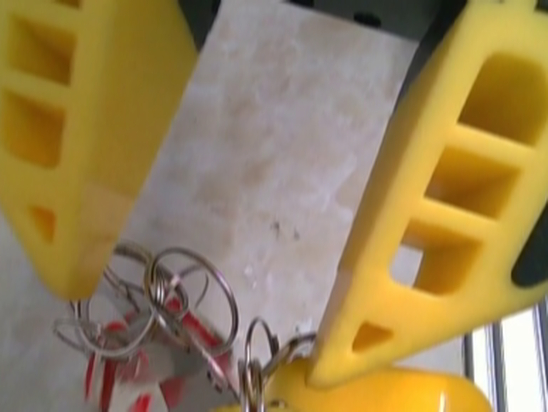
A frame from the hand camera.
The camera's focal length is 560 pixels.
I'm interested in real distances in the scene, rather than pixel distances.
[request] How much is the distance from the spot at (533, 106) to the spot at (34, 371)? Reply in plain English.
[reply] The spot at (533, 106) and the spot at (34, 371) sit about 368 millimetres from each other.
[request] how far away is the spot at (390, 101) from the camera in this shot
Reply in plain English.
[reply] In camera coordinates, the spot at (390, 101) has a depth of 463 millimetres.
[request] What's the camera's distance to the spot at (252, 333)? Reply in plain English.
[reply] Seen from the camera, the spot at (252, 333) lies at a depth of 362 millimetres.
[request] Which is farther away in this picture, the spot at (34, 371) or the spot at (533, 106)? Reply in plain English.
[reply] In this photo, of the spot at (34, 371) and the spot at (533, 106), the more distant one is the spot at (34, 371).
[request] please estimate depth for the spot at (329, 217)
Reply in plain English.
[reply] The spot at (329, 217) appears at a camera distance of 408 millimetres.
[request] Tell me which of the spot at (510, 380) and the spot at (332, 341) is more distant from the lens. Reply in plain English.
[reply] Out of the spot at (510, 380) and the spot at (332, 341), the one further from the camera is the spot at (510, 380).
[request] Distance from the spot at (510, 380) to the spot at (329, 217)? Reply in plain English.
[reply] The direct distance between the spot at (329, 217) and the spot at (510, 380) works out to 159 millimetres.
